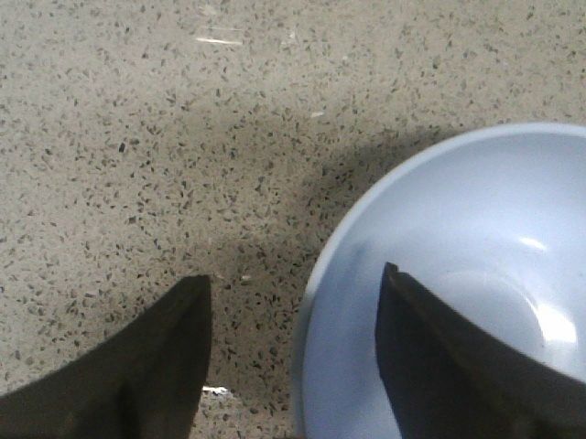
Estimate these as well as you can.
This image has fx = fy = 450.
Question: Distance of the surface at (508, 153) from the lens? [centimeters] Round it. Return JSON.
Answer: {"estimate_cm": 13}

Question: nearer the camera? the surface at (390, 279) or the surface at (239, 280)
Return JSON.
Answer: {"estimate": "surface at (390, 279)"}

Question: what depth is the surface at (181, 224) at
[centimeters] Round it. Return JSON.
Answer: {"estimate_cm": 17}

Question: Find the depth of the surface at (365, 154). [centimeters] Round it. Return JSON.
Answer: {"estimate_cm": 18}

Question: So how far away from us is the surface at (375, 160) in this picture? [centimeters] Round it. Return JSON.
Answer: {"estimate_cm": 18}

